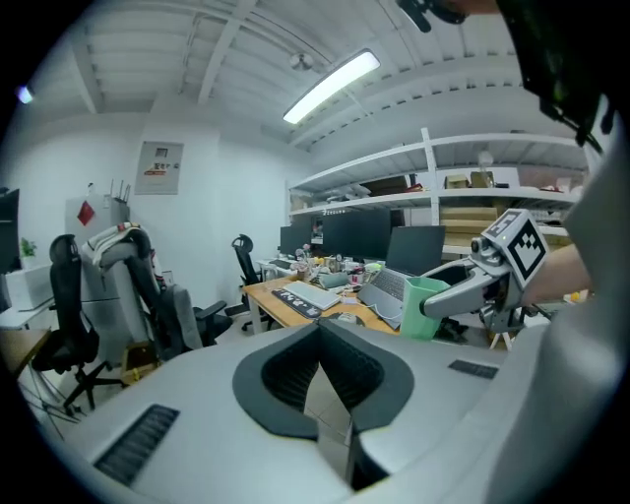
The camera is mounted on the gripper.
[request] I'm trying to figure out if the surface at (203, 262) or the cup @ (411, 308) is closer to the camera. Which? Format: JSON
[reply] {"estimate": "cup @ (411, 308)"}
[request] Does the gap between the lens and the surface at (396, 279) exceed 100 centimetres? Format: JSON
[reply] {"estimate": false}
